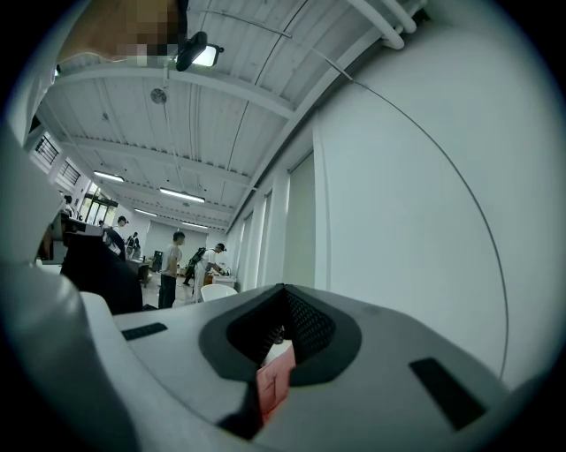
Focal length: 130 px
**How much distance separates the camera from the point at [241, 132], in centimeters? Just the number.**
165.8

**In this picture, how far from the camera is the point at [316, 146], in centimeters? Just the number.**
106.6

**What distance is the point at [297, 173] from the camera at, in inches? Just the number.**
67.4

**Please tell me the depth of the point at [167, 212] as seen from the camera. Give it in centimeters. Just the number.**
385.2

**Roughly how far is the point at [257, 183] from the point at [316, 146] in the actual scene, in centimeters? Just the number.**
187.0

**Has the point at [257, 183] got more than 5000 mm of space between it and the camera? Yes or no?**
no

